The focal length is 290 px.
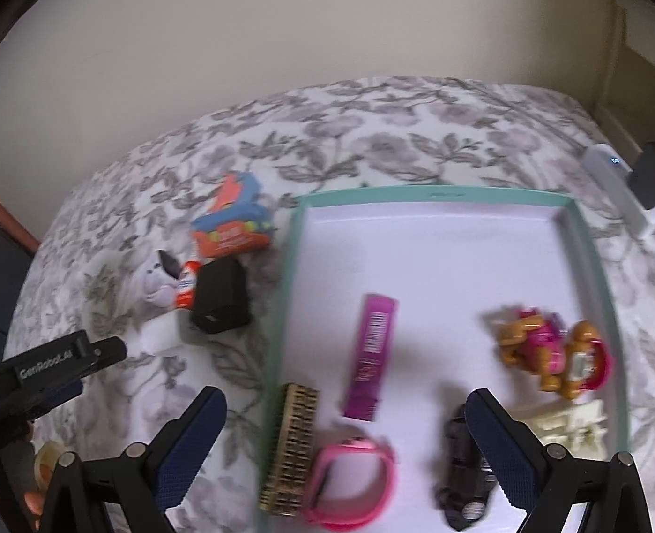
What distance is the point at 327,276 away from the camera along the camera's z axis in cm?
21.7

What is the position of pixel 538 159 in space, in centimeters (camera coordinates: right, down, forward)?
(22.3, -12.6, 23.7)

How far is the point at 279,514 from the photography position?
0.110 meters

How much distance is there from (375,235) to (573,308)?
6.59 inches

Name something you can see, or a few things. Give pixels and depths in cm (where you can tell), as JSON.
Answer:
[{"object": "white power strip", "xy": [615, 185]}, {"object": "pink watch band", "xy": [353, 481]}, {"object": "magenta rectangular tube", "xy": [371, 356], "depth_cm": 16.7}, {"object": "gold-and-black patterned block", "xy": [292, 448], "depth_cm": 13.6}, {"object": "black toy car", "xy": [463, 476], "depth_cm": 10.9}]

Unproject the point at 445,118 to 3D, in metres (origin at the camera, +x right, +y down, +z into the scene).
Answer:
(0.137, -0.184, 0.296)

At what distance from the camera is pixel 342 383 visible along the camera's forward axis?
0.568 ft

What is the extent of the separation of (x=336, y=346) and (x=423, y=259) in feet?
0.294

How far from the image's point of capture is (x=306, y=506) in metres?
0.119

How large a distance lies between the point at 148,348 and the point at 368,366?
0.542 ft

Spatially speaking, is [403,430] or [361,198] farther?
[361,198]

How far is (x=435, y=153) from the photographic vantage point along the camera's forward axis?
266mm

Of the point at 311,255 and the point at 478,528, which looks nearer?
the point at 478,528

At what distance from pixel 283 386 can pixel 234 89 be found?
0.506 meters

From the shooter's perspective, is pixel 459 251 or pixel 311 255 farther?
pixel 311 255

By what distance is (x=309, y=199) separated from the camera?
228 millimetres

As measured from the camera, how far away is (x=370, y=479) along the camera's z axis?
0.136m

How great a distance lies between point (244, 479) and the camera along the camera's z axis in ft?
0.502
